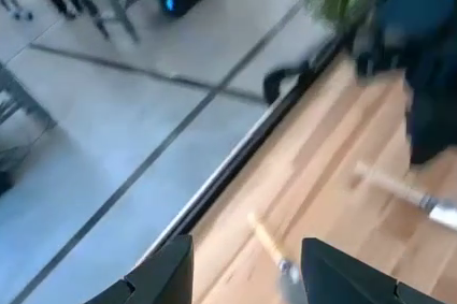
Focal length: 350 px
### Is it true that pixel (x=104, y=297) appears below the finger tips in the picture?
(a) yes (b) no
(a)

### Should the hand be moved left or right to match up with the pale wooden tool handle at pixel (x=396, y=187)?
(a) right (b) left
(a)

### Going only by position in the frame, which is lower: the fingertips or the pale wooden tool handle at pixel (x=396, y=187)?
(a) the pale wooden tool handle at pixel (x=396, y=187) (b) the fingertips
(b)

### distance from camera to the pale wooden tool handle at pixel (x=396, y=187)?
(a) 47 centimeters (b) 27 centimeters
(a)

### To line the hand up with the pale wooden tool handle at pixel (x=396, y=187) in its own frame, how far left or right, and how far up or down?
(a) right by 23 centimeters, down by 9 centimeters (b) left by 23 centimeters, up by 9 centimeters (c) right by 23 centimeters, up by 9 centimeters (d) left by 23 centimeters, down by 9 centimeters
(a)

